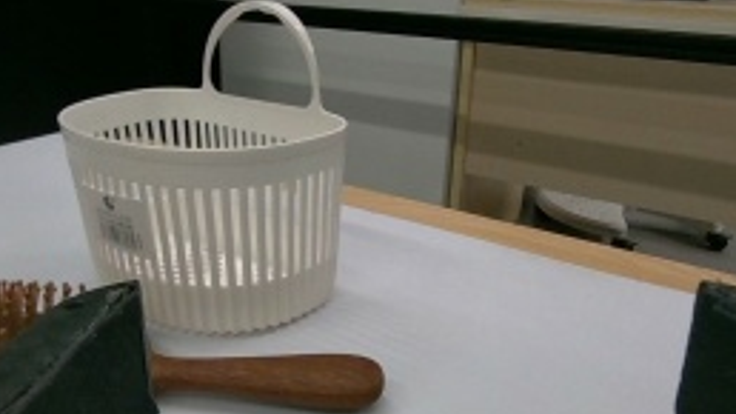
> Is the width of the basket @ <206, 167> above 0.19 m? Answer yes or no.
no
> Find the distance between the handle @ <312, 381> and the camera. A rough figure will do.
0.27 m
